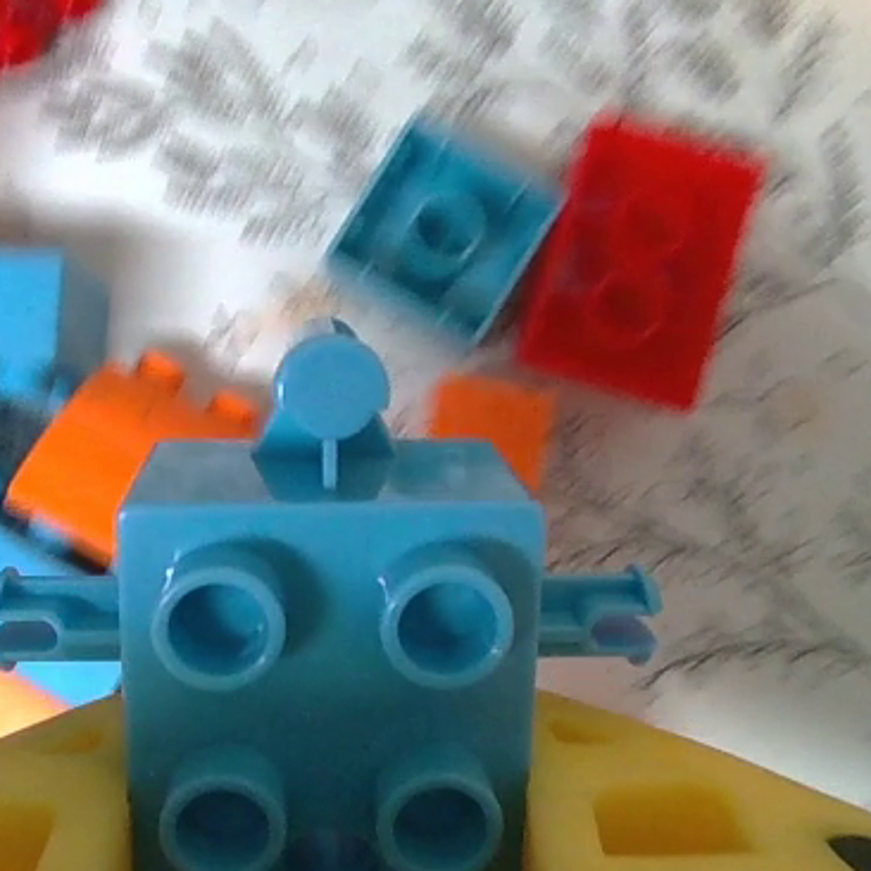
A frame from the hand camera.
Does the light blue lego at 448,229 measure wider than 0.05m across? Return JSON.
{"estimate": false}
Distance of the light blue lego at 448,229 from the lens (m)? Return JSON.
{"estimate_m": 0.167}
